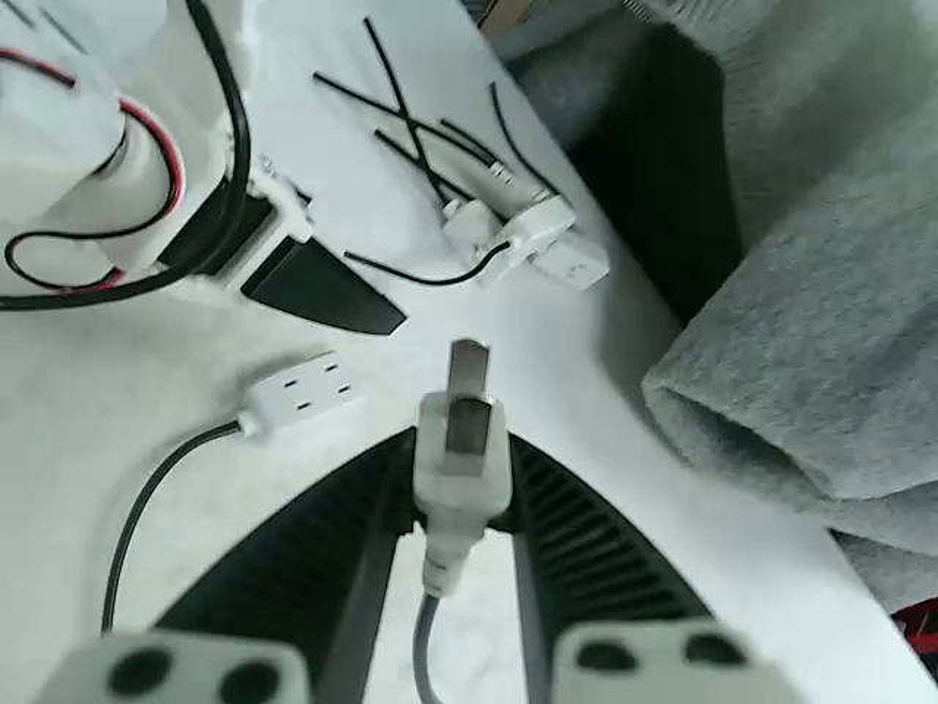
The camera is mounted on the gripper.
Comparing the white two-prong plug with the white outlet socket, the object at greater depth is the white outlet socket.
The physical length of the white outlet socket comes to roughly 6 cm.
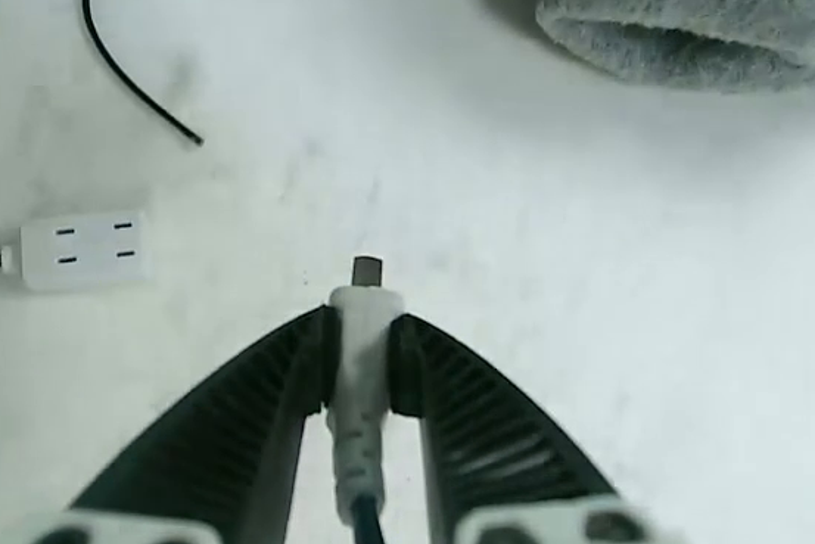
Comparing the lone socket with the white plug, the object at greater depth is the lone socket.
